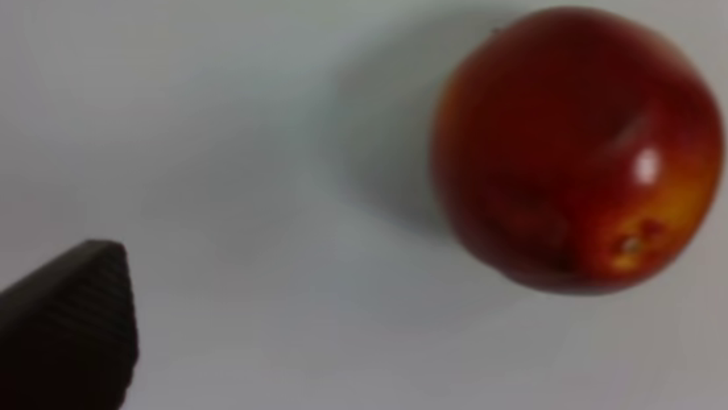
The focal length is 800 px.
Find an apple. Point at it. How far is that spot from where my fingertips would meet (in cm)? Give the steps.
Where the fingertips would meet: pixel (451, 296), depth ≈ 12.4 cm
Apple: pixel (578, 135), depth ≈ 16.0 cm
Forward = object depth - fingertip depth = 16.0 - 12.4 = 3.6 cm
Right of the fingertips ≈ 2.6 cm
Down from the fingertips ≈ -2.3 cm
Distance = √(forward² + right² + down²) = √(3.6² + 2.6² + (-2.3)²) = 5.0 cm
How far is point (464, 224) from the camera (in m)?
0.177
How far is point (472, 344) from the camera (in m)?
0.237
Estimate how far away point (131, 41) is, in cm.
23.0
